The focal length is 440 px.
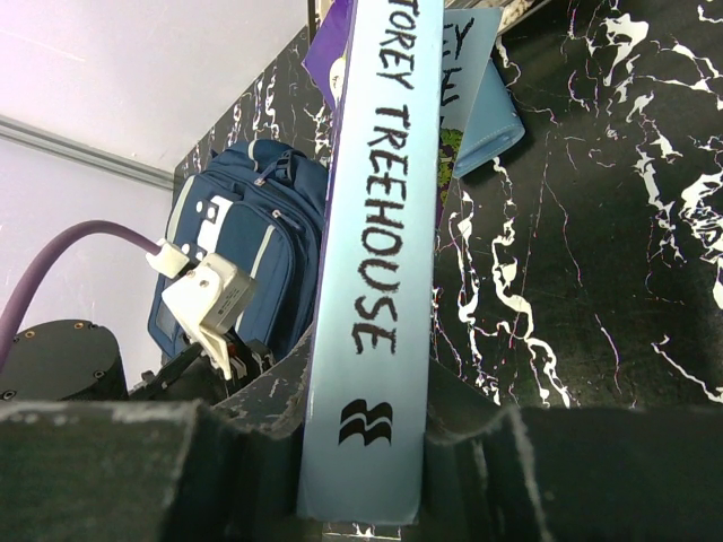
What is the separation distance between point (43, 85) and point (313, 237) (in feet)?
2.137

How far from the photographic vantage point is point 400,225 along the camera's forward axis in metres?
0.075

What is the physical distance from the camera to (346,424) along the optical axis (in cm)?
6.8

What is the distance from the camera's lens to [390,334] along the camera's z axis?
71 millimetres

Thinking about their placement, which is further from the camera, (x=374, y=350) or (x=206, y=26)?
(x=206, y=26)

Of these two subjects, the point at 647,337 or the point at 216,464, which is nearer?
the point at 216,464

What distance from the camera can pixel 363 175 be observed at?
7.6 cm

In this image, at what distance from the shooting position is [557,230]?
338mm

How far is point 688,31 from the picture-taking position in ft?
0.982

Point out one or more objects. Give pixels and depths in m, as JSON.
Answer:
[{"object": "bag", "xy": [243, 237], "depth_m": 0.480}]

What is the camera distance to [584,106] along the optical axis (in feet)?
1.120

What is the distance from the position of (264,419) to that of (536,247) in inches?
12.47

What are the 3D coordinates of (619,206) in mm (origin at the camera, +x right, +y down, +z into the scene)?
(179, -49, 309)

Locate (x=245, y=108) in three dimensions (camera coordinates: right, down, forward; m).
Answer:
(-0.215, -0.298, 0.786)

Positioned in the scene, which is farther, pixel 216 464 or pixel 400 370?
pixel 400 370

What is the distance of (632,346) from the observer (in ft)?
0.941

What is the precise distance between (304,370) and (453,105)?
86 millimetres

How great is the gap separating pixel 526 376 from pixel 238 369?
0.210 meters
